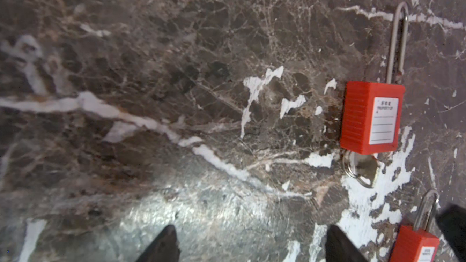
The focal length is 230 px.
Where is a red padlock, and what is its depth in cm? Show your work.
Position in the image: (415, 248)
Endpoints: (399, 231), (439, 243)
Size in the image = √((439 - 399)² + (243 - 231)²) = 42 px
Physical size ≈ 4.1 cm
Depth = focal length · physical size / size in the image = 230 · 4.1 / 42 = 22.5 cm
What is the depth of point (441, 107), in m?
0.238
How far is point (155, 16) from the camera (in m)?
0.105
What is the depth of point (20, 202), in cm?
9.2
